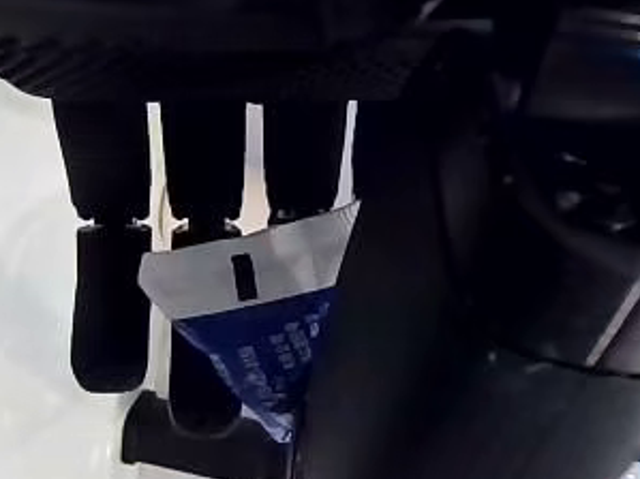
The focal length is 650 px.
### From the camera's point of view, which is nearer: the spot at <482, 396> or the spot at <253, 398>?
the spot at <482, 396>

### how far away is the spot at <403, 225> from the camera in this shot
about 5.4 cm

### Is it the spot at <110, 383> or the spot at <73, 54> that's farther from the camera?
the spot at <110, 383>

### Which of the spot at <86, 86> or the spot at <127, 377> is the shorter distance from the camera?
the spot at <86, 86>

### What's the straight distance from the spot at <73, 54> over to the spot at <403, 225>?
about 4.2 cm

